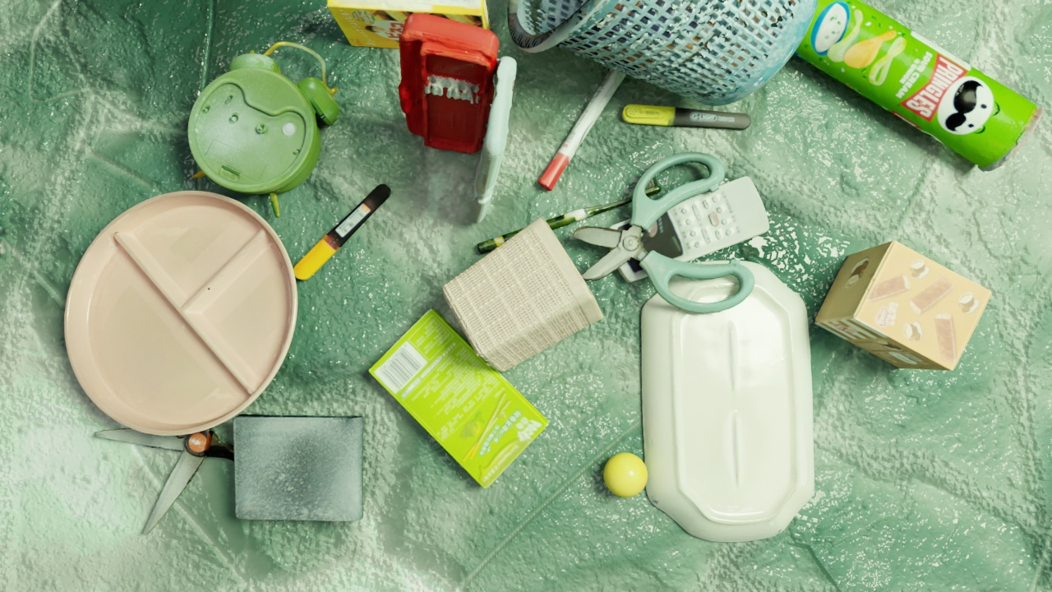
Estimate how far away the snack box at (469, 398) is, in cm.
70.9
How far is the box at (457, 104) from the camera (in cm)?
63.4
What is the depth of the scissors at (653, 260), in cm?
69.7
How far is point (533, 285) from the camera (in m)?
0.632
